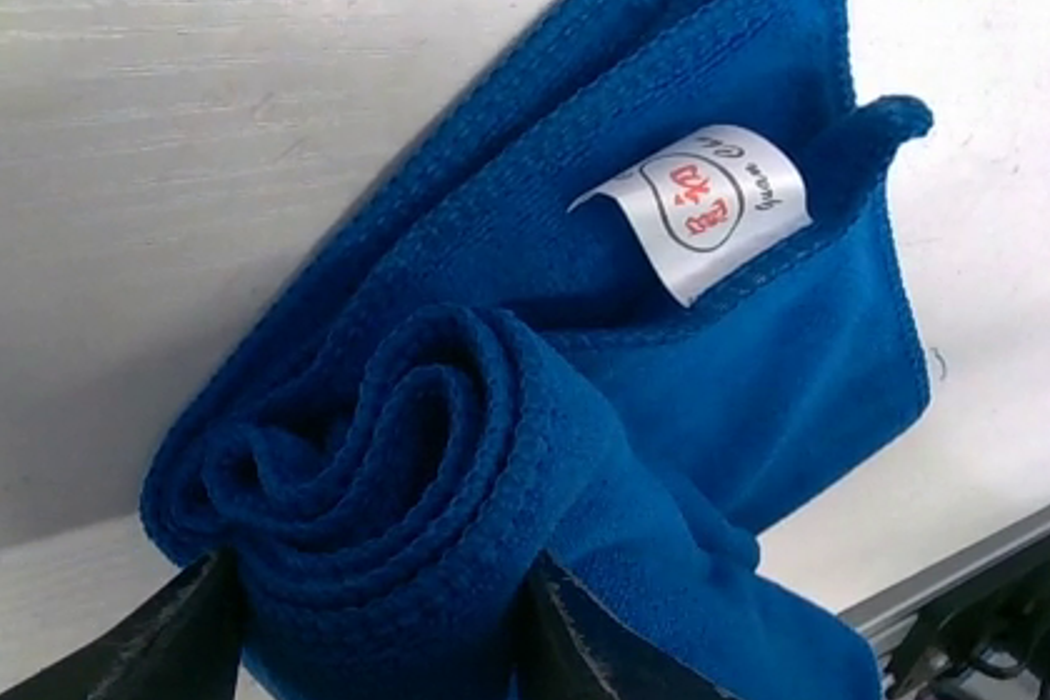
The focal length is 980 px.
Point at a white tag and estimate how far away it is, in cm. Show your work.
Pixel: (713, 198)
Endpoints: (660, 154), (736, 266)
Span in pixels = √((736 − 660)² + (266 − 154)²) = 135 px
Physical span ≈ 2.0 cm
Depth = focal length × physical span / span in pixels = 980 × 2.0 / 135 = 14.5 cm
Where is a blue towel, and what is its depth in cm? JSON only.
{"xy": [481, 388], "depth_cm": 12.7}
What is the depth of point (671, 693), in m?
0.09
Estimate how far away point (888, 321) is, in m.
0.22
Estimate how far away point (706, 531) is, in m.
0.19
